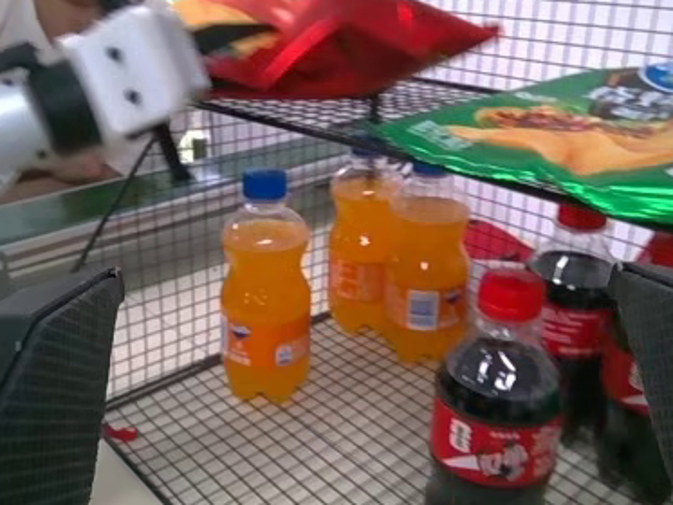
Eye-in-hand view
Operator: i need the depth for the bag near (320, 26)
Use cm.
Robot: 36
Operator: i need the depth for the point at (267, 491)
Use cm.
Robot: 41
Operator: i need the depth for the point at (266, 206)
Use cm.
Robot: 44
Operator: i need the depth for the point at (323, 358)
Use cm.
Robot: 54
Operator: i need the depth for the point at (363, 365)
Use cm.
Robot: 54
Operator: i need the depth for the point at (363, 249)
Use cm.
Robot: 54
